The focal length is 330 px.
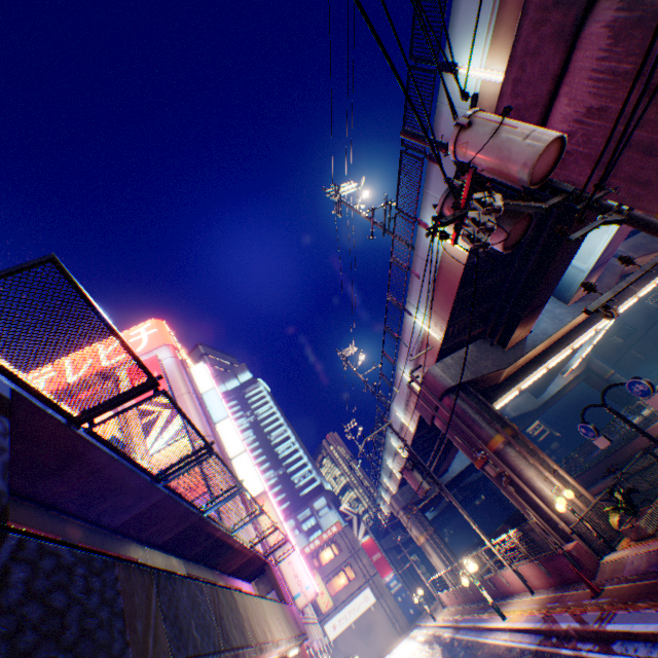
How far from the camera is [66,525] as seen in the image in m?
5.48

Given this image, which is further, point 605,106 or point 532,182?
point 605,106

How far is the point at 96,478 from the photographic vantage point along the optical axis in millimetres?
5496

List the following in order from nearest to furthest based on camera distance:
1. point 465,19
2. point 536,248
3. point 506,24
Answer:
point 506,24
point 465,19
point 536,248

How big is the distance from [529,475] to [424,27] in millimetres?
15484

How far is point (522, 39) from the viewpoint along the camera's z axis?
7.02 m

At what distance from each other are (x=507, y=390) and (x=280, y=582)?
14.4 meters

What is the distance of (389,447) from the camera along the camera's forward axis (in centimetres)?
2933

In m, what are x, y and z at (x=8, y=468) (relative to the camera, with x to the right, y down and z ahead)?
(-3.05, 1.33, 3.14)

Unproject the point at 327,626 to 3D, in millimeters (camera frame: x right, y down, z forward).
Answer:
(-167, 32286, 35688)

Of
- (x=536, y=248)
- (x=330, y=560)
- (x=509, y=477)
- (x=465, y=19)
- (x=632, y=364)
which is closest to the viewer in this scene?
(x=465, y=19)

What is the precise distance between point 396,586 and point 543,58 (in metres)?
48.3

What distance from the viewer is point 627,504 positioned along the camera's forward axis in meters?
10.5

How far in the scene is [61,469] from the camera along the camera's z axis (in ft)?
16.3

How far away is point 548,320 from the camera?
18.3 metres

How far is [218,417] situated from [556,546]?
23.3 metres

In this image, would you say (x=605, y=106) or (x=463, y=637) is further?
(x=463, y=637)

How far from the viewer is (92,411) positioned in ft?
15.0

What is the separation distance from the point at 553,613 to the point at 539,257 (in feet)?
41.7

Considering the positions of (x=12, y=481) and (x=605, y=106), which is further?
(x=605, y=106)

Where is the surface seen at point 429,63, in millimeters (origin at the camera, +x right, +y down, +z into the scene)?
(2959, -7845, 9711)

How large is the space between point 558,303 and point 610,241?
4247mm

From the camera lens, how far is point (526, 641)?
453 inches
